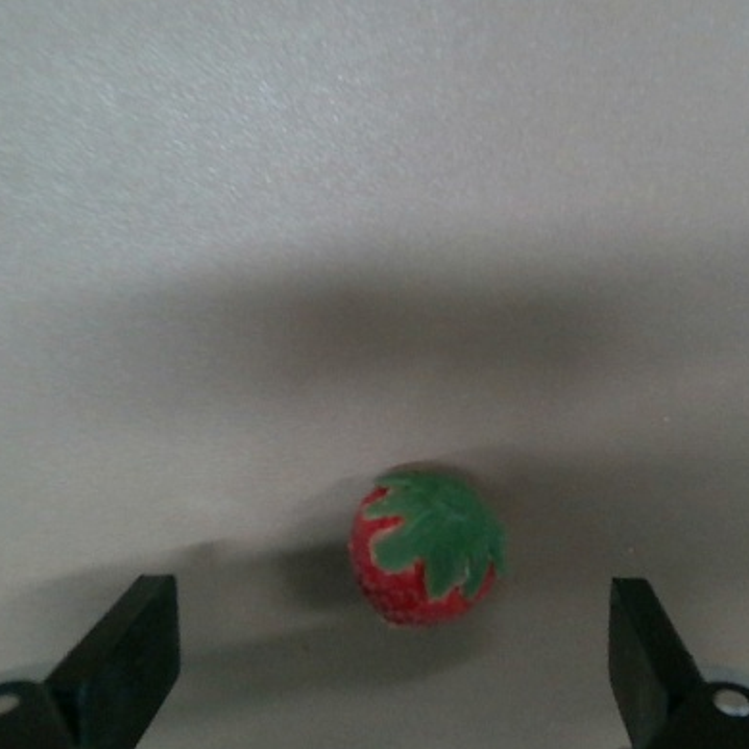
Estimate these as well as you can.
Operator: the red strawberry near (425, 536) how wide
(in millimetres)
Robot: Approx. 31 millimetres
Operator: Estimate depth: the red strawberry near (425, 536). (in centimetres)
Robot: Approx. 14.5 centimetres
